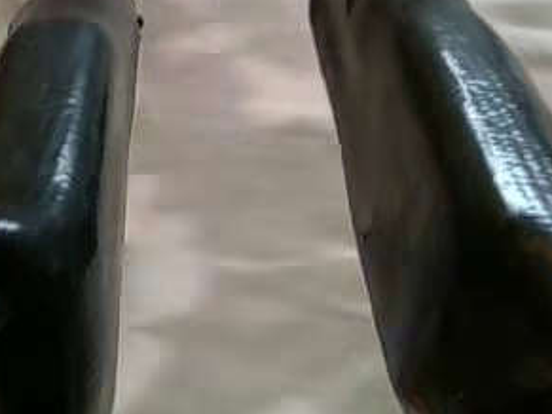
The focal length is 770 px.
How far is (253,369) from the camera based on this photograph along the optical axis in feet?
0.92

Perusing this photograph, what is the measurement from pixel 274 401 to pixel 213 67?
0.14 meters

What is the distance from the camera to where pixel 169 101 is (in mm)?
326

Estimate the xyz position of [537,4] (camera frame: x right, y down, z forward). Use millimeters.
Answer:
(116, -90, 339)

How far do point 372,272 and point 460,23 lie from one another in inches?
1.22

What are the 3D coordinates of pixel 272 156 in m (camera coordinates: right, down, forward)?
(-0.002, -0.021, 0.313)

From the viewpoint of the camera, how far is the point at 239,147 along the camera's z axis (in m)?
0.32

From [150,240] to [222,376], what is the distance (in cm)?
5.9

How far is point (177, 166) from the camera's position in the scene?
0.31 metres

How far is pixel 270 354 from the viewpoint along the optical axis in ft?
0.92

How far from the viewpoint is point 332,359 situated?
0.28 meters

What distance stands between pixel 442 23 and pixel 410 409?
4.4 cm

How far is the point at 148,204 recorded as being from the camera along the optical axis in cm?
30.6

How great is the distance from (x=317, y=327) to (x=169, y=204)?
7.5cm

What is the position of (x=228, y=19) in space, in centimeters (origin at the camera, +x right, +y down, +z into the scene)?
(-2.2, -8.5, 34.3)

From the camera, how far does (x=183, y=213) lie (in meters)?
0.30

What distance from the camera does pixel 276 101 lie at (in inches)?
12.74
